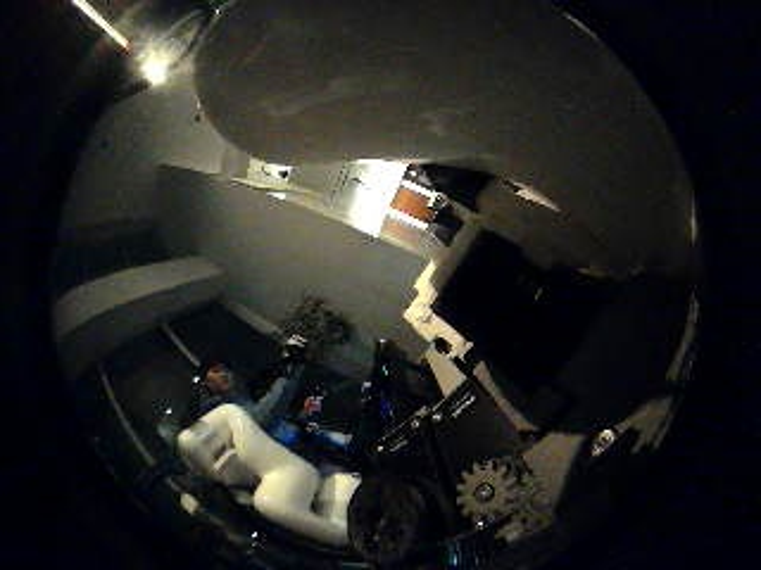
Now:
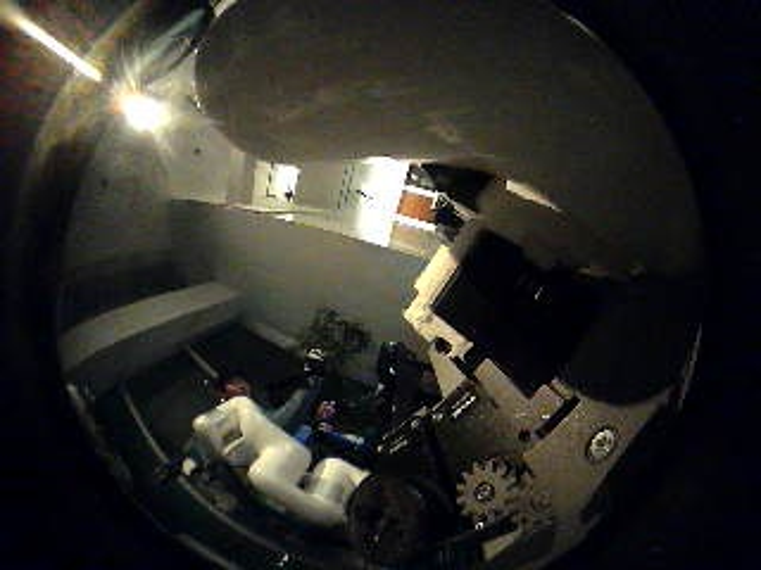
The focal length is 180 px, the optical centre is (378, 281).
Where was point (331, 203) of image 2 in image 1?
[327, 186]
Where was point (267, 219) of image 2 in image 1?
[260, 196]
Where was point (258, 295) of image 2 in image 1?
[240, 275]
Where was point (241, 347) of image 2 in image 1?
[219, 329]
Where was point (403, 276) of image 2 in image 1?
[396, 271]
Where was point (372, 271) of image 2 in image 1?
[364, 263]
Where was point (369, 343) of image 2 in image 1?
[352, 334]
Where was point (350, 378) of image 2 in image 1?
[329, 368]
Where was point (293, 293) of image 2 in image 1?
[279, 276]
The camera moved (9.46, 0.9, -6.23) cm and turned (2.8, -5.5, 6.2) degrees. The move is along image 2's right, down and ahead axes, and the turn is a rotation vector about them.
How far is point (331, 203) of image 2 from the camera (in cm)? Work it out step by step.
Match in image 1: (327, 186)
Lens distortion: too large to triangulate
Estimated depth ≈ 390.3 cm
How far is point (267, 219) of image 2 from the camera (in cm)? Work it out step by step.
Match in image 1: (260, 196)
Lens distortion: too large to triangulate
Estimated depth ≈ 208.7 cm
